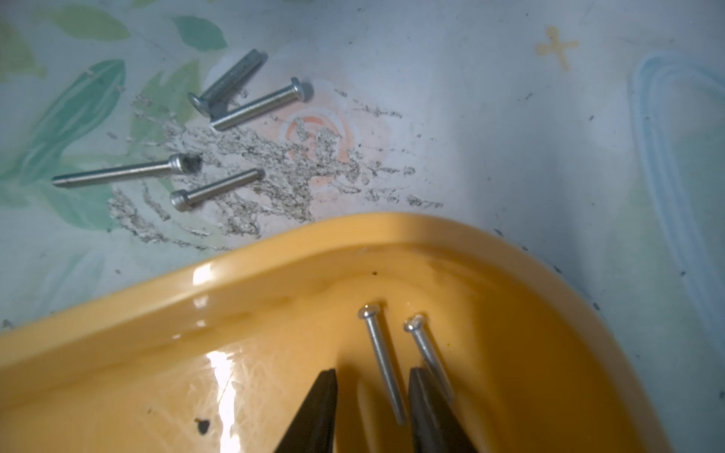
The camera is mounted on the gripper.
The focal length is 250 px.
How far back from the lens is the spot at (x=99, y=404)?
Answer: approx. 9.8 cm
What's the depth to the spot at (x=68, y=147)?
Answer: approx. 11.5 cm
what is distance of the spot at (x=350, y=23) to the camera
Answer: approx. 13.1 cm
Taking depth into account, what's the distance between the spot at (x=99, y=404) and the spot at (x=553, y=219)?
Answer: approx. 20.4 cm
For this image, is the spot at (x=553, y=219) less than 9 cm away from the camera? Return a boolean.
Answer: false
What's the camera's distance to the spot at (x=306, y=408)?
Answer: approx. 7.3 cm
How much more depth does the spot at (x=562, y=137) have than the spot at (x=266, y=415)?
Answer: approx. 2.6 cm
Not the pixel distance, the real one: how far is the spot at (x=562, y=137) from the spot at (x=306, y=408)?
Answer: approx. 15.7 cm
